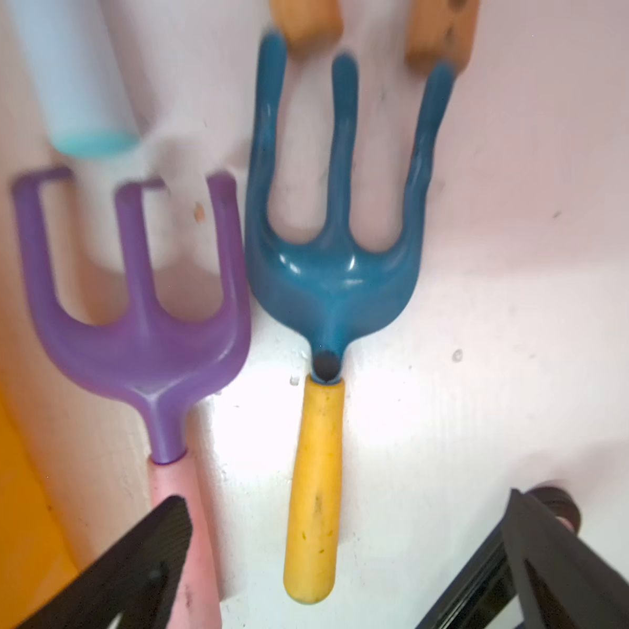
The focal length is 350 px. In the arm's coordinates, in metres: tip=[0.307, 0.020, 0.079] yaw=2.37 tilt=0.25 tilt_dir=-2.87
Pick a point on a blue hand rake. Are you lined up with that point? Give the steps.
Blue hand rake: pixel (328, 273)
Going straight down, the gripper lands at: (342, 412)
Error right in the picture: about -0.006 m
Error up in the picture: about 0.055 m
Picture right, in the arm's axes = (cos(yaw), sin(yaw)) = (cos(2.37), sin(2.37)) = (-0.717, 0.697)
Picture up, in the arm's axes = (-sin(yaw), cos(yaw)) = (-0.697, -0.717)
Move = error right * picture right + error up * picture up = -0.006 * (-0.717, 0.697) + 0.055 * (-0.697, -0.717) = (-0.034, -0.044) m
Target = tip + move = (0.307, 0.020) + (-0.034, -0.044) = (0.273, -0.024) m
Length of the move = sqrt((-0.034)^2 + (-0.044)^2) = 0.056 m
Lined up (within 0.02 m)? 0.056 >= 0.02, so no
